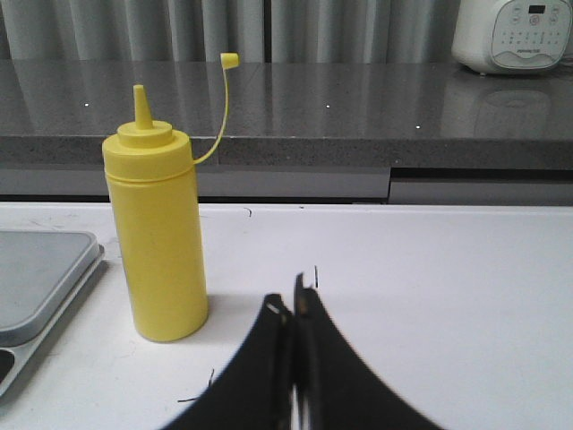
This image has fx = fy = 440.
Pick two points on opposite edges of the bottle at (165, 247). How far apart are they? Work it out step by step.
Real span ≈ 19.5 cm
Edges: (146, 95), (177, 339)
Apparent span = √((177 − 146)² + (339 − 95)²) = 246 px
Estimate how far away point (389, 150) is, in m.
0.550
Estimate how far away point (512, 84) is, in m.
0.844
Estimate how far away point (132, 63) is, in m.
1.078
